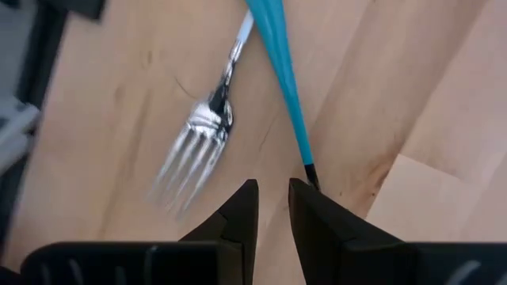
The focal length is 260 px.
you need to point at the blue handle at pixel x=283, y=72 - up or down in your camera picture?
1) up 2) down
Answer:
1
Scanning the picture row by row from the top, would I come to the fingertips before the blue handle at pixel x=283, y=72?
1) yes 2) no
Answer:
2
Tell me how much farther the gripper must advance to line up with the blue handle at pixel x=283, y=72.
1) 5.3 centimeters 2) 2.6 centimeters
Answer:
2
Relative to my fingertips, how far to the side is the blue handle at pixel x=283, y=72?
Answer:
0.4 centimeters right
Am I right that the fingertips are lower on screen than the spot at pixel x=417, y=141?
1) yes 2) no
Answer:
1
